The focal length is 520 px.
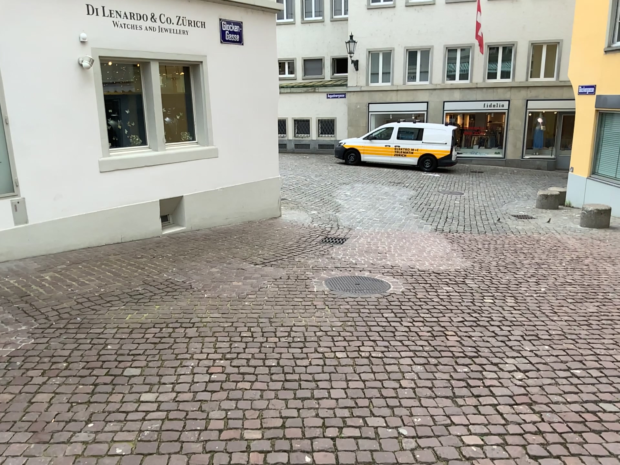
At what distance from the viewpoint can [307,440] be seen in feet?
8.64

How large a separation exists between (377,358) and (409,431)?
36.3 inches

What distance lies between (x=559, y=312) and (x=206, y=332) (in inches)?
123

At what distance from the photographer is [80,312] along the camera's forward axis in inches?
177

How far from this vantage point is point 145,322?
14.0ft

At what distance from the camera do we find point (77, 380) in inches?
127

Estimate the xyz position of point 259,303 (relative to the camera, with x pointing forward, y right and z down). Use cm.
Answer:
(485, -43, 66)

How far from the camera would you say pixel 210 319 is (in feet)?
14.4

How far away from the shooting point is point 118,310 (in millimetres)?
4570

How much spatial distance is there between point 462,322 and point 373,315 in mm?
761

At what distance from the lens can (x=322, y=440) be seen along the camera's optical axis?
2637mm

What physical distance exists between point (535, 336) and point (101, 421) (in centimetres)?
319

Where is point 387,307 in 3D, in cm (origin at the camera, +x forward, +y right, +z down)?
(476, 76, 69)

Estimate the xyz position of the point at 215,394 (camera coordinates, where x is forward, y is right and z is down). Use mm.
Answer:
(3096, -536, 974)

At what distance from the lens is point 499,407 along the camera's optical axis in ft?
9.83

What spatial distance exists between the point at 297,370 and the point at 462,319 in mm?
1746

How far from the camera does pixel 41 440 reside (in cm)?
257

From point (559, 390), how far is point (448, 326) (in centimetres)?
116
